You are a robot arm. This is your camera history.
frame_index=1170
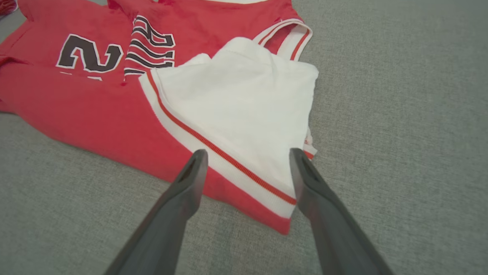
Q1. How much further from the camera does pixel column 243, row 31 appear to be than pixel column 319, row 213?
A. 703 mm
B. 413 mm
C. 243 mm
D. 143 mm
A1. D. 143 mm

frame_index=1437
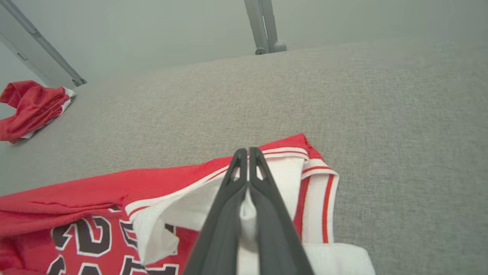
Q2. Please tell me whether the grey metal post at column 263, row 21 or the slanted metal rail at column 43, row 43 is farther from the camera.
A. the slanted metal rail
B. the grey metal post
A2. A. the slanted metal rail

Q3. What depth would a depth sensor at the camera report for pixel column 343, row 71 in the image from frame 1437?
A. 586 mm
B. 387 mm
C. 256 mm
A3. C. 256 mm

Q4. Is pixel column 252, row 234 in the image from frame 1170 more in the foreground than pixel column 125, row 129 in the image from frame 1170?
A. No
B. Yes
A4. B. Yes

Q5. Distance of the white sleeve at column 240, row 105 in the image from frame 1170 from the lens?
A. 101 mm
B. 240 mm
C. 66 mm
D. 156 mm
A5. D. 156 mm

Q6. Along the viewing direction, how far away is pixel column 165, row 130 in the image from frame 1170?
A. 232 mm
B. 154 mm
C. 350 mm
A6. B. 154 mm

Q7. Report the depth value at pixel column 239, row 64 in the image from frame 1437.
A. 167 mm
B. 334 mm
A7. B. 334 mm

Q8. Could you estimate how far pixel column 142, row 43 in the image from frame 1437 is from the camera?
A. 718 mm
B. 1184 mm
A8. A. 718 mm

